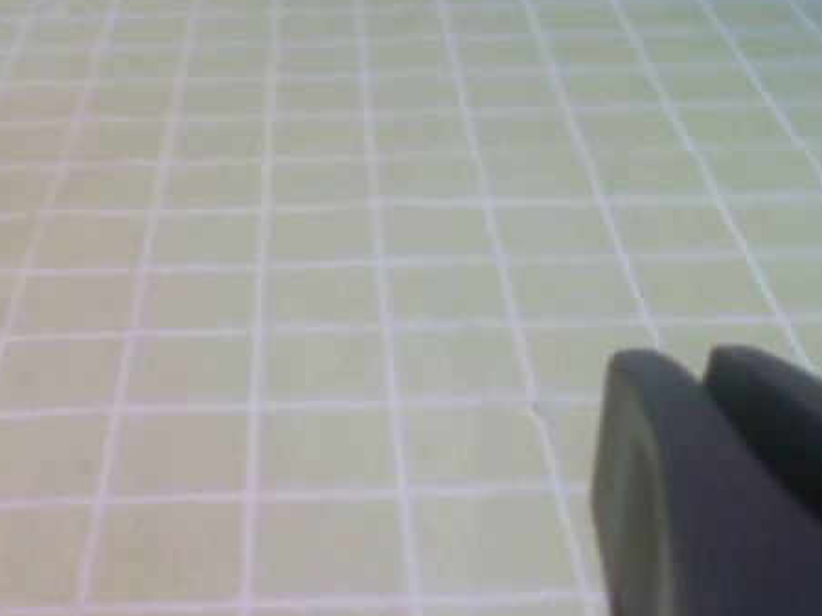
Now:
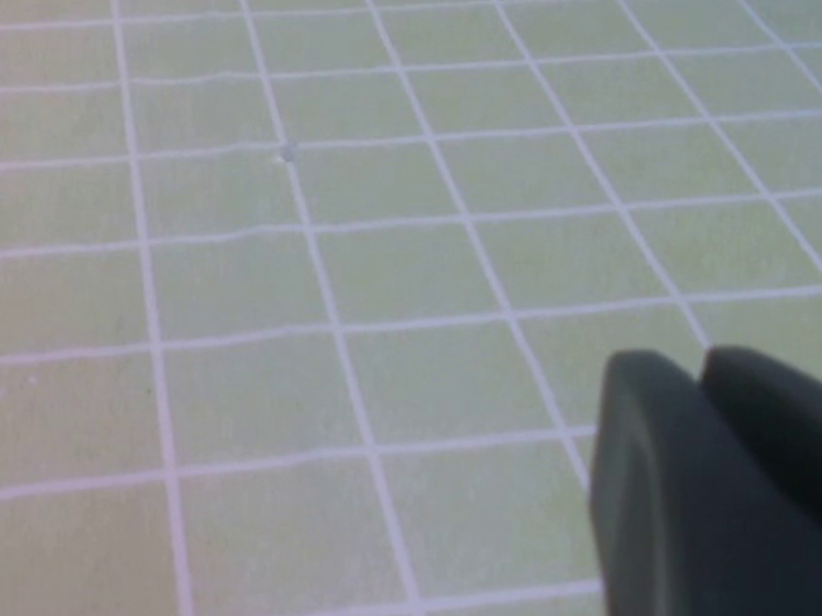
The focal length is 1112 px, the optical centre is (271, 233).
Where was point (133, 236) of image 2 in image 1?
[393, 483]
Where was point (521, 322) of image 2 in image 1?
hidden
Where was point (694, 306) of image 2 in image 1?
out of view
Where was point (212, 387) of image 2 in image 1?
out of view
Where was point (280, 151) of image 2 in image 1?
[530, 404]
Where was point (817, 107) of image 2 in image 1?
out of view
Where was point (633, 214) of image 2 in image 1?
out of view
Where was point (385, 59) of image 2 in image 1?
[632, 310]
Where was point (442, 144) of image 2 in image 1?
hidden
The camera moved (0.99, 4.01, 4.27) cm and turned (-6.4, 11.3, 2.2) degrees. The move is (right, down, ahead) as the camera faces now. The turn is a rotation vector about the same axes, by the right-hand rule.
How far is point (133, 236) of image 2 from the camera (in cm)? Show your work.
Match in image 1: (393, 483)
Lens distortion: small
With the camera's turn undone = (393, 483) rotated by (6.4, -11.3, -2.2) degrees = (180, 354)
Disparity in y = 354 - 236 = 118 px
Pixels from centre = 354 - 233 = 121 px
Depth = (focal length · move down - pixels from centre · move ahead) / disparity = (1112 · 4.01 - 121 · 4.27) / 118 = (4459.12 - 516.67) / 118 = 3942.45 / 118 = 33.4 cm
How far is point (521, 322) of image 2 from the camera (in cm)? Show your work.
Match in image 1: hidden, so can't triangulate
Depth by eye ≈ 31.1 cm
